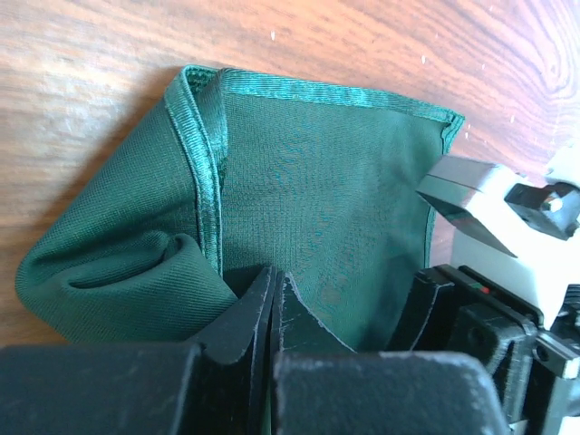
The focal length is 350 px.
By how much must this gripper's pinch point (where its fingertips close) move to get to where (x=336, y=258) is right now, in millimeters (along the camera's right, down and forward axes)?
(29, -5, 33)

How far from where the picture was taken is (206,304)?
10.6cm

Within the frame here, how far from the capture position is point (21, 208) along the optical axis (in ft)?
0.301

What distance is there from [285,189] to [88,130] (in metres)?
0.076

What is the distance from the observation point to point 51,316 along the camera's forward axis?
3.64 inches

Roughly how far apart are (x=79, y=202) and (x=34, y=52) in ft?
0.127

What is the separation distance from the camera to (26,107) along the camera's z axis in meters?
0.088

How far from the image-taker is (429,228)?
0.786 feet

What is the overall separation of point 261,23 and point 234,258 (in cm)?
8.8

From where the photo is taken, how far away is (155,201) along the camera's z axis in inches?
4.17

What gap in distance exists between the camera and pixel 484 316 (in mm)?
144

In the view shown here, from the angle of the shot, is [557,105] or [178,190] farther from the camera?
[557,105]

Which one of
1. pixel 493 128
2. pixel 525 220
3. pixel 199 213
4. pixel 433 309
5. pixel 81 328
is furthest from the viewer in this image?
pixel 493 128

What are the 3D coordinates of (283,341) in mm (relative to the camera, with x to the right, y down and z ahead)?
(-3, 26, 77)

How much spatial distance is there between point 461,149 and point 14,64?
0.848 ft

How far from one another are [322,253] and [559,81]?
403 mm

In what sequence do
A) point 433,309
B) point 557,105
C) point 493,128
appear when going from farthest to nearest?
1. point 557,105
2. point 493,128
3. point 433,309

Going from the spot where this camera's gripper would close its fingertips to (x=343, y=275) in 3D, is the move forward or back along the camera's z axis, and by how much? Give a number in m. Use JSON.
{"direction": "forward", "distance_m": 0.039}

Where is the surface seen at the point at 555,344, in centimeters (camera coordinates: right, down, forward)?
(10.1, 4.8, 13.6)

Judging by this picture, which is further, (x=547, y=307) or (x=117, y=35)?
(x=547, y=307)

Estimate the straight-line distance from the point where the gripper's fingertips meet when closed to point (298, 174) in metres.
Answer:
0.046

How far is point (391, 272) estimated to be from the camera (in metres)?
0.221

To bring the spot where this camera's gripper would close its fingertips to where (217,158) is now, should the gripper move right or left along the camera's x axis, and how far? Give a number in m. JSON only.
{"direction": "left", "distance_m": 0.019}

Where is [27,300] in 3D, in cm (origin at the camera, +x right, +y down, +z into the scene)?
(-6.9, 2.1, 9.0)

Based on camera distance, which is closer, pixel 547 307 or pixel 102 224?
pixel 102 224

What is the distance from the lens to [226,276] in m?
0.134

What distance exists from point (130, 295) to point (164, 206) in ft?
0.094
